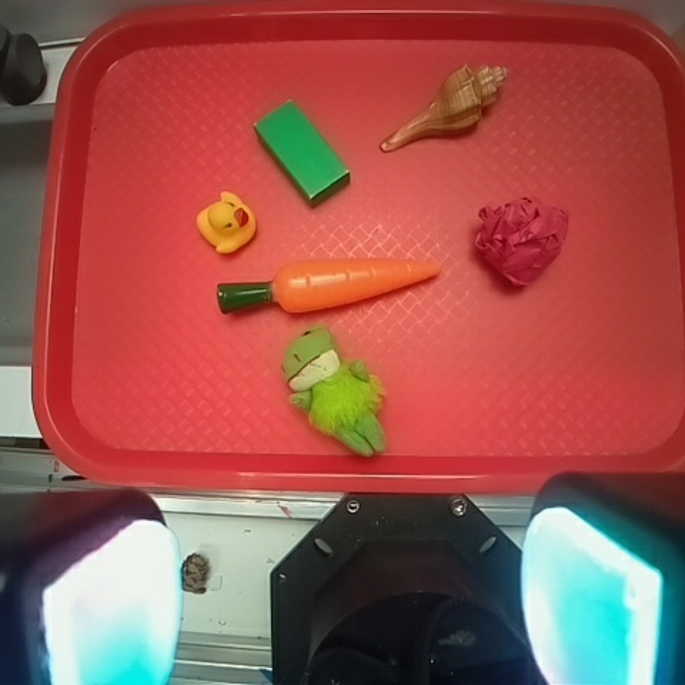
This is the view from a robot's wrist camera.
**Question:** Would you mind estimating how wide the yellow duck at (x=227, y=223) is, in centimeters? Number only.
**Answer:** 3.3

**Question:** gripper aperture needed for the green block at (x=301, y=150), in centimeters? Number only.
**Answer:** 3.2

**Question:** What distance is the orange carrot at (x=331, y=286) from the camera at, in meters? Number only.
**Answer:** 0.275

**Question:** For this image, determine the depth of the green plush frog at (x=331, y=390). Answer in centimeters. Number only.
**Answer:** 25.5

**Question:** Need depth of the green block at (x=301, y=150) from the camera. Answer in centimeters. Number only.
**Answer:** 29.0

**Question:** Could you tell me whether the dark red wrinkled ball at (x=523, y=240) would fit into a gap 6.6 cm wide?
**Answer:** yes

